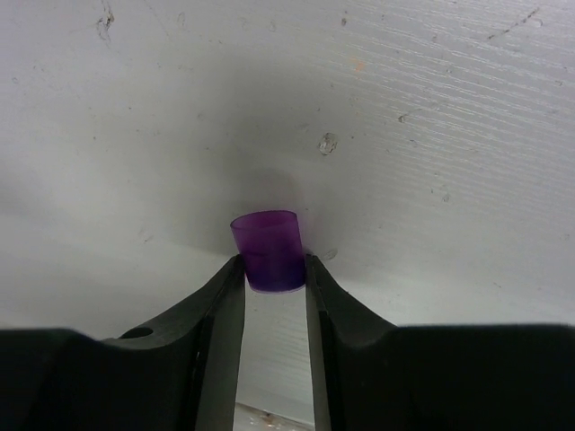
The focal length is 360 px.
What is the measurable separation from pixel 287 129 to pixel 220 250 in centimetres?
6.3

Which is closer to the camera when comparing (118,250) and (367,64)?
(367,64)

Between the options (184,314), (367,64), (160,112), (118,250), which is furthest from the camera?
(118,250)

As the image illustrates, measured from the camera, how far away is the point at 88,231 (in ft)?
0.557

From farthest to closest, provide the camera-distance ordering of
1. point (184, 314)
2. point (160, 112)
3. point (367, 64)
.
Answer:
point (160, 112), point (367, 64), point (184, 314)

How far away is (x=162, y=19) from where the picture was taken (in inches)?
4.75

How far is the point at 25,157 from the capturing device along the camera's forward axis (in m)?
0.158

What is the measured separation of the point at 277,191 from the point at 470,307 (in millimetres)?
94

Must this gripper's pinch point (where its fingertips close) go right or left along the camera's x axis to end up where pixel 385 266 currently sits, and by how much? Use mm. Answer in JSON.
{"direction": "right", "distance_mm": 45}

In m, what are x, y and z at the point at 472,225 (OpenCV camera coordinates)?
(0.068, 0.003, 0.132)

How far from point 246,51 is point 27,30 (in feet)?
0.281

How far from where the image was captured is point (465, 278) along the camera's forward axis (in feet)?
0.465

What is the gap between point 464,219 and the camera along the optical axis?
131 mm

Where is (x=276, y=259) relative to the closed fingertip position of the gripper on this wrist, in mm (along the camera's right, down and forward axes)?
(0, -4, -13)

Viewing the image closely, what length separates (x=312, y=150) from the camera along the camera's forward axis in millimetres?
131

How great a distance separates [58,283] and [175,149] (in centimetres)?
11.3

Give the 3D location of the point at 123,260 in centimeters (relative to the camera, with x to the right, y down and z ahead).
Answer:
(-8.2, 2.1, 17.4)

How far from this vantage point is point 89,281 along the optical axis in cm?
18.5

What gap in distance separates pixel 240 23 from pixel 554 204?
0.124 meters

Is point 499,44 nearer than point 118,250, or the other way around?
point 499,44

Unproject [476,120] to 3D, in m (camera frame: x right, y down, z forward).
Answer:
(0.061, -0.032, 0.115)

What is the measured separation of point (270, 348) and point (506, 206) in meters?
0.125

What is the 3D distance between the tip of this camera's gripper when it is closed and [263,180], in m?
0.035

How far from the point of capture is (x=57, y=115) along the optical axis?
5.72 inches

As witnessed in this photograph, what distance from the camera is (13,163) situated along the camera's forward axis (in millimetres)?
161

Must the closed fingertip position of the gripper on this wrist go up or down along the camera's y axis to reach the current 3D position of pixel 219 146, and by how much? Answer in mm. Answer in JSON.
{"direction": "up", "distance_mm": 47}
